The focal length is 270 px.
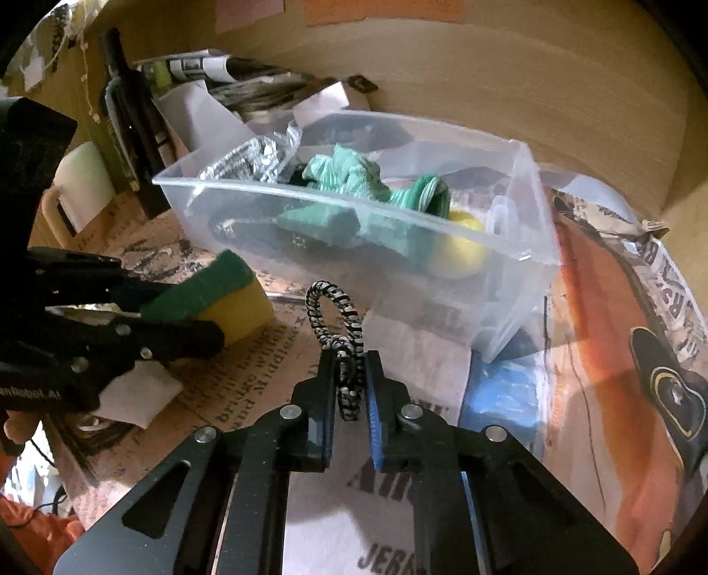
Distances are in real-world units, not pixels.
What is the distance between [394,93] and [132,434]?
0.414 meters

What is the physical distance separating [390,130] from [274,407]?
0.789 ft

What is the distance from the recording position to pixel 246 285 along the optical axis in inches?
4.71

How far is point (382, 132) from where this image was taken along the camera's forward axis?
8.91 inches

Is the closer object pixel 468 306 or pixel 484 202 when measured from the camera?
pixel 468 306

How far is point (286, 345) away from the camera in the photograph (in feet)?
0.474

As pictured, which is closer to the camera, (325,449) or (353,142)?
(325,449)

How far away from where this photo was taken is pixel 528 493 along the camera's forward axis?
0.144 ft

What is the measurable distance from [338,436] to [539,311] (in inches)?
5.90

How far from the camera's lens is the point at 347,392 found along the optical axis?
108mm

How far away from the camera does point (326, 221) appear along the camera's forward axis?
0.119m

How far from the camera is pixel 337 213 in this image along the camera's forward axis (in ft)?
0.368

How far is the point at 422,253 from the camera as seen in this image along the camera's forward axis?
107mm

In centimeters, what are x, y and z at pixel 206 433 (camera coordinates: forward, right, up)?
(6.4, -4.1, -4.1)

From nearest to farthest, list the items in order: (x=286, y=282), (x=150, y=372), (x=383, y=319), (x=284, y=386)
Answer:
(x=150, y=372)
(x=284, y=386)
(x=383, y=319)
(x=286, y=282)

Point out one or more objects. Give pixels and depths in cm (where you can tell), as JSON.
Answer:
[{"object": "black-and-white braided bracelet", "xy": [336, 319]}, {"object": "dark bottle", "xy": [128, 120]}, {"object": "green cloth", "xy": [354, 177], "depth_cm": 14.0}, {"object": "sponge", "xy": [213, 292], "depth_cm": 11.4}, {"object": "silvery scrubber", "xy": [248, 159], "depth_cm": 18.0}, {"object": "clear plastic bin", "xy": [522, 221]}]

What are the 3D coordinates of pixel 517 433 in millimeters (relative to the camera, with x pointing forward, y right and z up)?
(101, 84, -69)

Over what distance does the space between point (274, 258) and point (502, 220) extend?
0.182 metres
